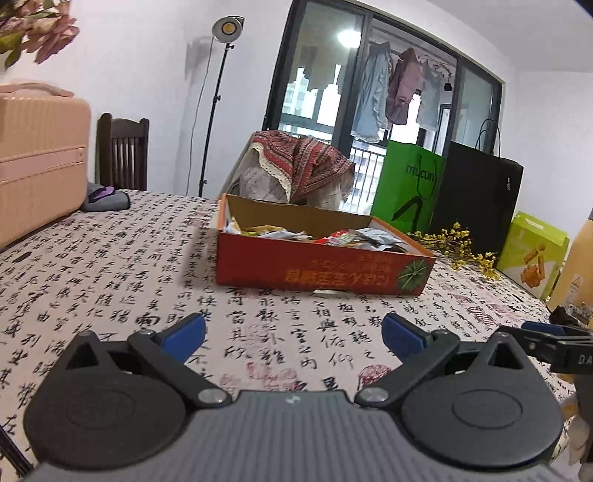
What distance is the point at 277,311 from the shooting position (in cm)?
31.2

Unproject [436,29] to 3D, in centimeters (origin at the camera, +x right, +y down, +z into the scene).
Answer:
(130.9, -200.0, 169.9)

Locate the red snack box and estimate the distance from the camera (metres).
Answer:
(318, 265), 0.353 metres

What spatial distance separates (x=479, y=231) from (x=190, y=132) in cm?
176.9

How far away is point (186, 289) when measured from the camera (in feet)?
1.020

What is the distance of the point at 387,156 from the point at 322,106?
1685mm

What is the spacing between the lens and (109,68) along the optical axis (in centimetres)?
61.9

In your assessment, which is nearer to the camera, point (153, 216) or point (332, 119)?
point (153, 216)

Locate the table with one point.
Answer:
[111, 281]

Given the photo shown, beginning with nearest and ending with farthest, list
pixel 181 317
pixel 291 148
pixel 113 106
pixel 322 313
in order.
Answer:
1. pixel 181 317
2. pixel 322 313
3. pixel 113 106
4. pixel 291 148

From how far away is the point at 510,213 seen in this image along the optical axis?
631mm

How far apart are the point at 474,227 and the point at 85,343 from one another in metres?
0.869

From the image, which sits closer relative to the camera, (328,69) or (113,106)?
(113,106)

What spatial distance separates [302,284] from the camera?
36.1cm

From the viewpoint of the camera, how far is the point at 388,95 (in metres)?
2.494

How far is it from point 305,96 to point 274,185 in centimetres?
131.5

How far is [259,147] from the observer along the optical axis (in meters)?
1.247

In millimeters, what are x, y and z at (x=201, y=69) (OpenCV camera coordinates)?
(-628, -1205, 1519)

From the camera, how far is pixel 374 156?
3.696 meters
